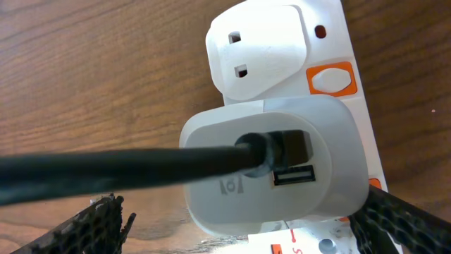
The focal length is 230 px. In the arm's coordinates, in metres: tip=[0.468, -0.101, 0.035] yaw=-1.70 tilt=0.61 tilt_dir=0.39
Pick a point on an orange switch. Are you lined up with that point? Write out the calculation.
Orange switch: pixel (330, 77)
Where the gripper would land if it went straight down: (222, 209)
Gap right in the picture ≈ 0.045 m
Gap up in the picture ≈ 0.057 m
Picture right, in the arm's axes = (cos(yaw), sin(yaw)) = (cos(-1.70), sin(-1.70)) = (-0.129, -0.992)
Picture up, in the arm's axes = (-sin(yaw), cos(yaw)) = (0.992, -0.129)
Move = gap right · picture right + gap up · picture up = 0.045 · (-0.129, -0.992) + 0.057 · (0.992, -0.129) = (0.051, -0.052) m
New position = tip + move = (0.468, -0.101) + (0.051, -0.052) = (0.519, -0.153) m
Distance to move = √(0.051² + (-0.052)²) = 0.073 m
Lined up (within 0.02 m)? 0.073 ≥ 0.02, so no
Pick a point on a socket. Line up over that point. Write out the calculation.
Socket: pixel (335, 48)
Where the gripper would land if it went straight down: (222, 209)
Gap right in the picture ≈ 0.048 m
Gap up in the picture ≈ 0.072 m
Picture right, in the arm's axes = (cos(yaw), sin(yaw)) = (cos(-1.70), sin(-1.70)) = (-0.129, -0.992)
Picture up, in the arm's axes = (-sin(yaw), cos(yaw)) = (0.992, -0.129)
Move = gap right · picture right + gap up · picture up = 0.048 · (-0.129, -0.992) + 0.072 · (0.992, -0.129) = (0.065, -0.057) m
New position = tip + move = (0.468, -0.101) + (0.065, -0.057) = (0.533, -0.158) m
Distance to move = √(0.065² + (-0.057)²) = 0.086 m
Lined up to begin with (within 0.02 m)? 0.086 ≥ 0.02, so no
